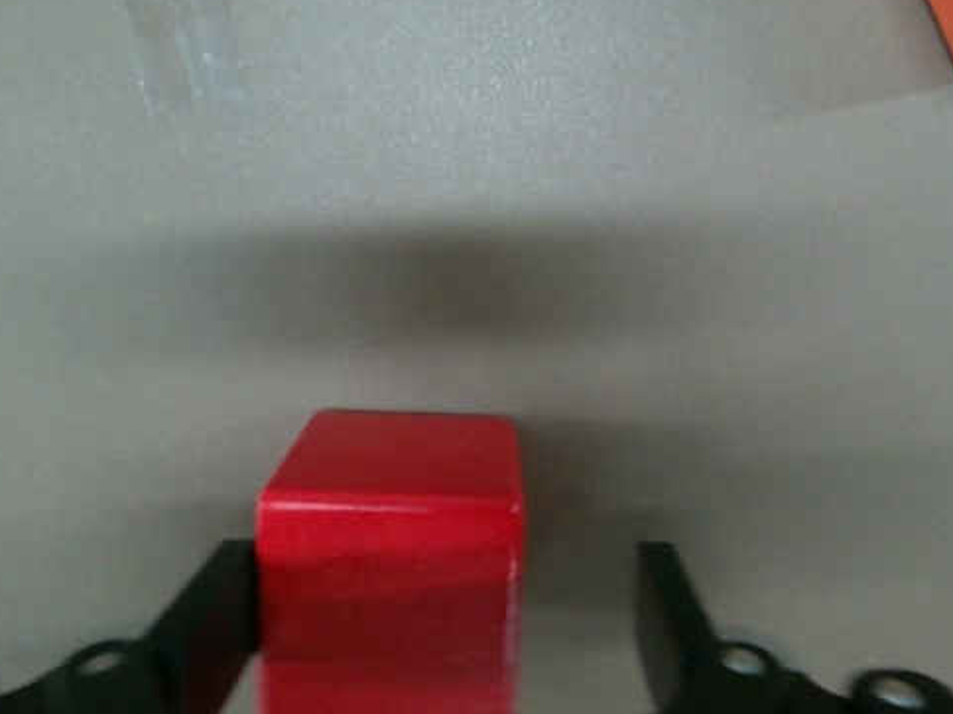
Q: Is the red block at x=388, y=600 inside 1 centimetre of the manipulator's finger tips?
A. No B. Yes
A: A. No
